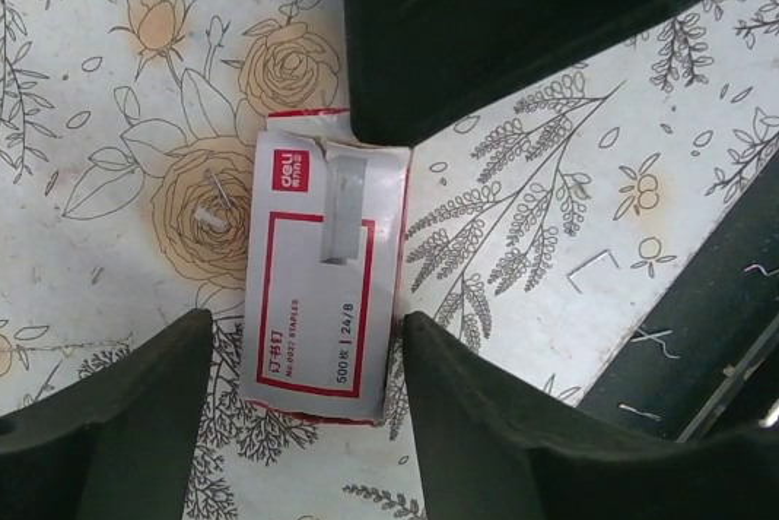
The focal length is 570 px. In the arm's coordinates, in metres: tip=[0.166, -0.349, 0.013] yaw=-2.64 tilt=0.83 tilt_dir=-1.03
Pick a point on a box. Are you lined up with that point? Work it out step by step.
Box: pixel (326, 208)
Spot straight below the gripper: (304, 322)
Gap right in the picture ≈ 0.006 m
Gap up in the picture ≈ 0.030 m
Picture right, in the arm's axes = (cos(yaw), sin(yaw)) = (cos(-2.64), sin(-2.64)) = (-0.877, -0.481)
Picture up, in the arm's axes = (-sin(yaw), cos(yaw)) = (0.481, -0.877)
Move = gap right · picture right + gap up · picture up = 0.006 · (-0.877, -0.481) + 0.030 · (0.481, -0.877) = (0.009, -0.029) m
Goal = tip + move = (0.166, -0.349) + (0.009, -0.029) = (0.175, -0.378) m
Distance to move = √(0.009² + (-0.029)²) = 0.030 m
Lined up (within 0.02 m)? 0.030 ≥ 0.02, so no
